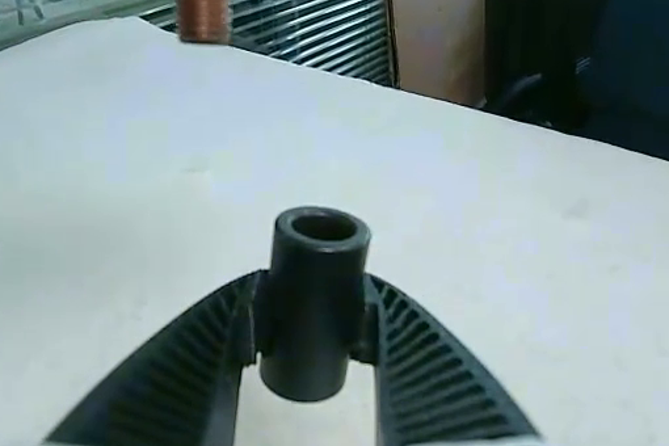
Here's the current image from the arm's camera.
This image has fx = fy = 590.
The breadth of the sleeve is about 2.3 cm.
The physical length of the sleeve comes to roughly 4.3 cm.
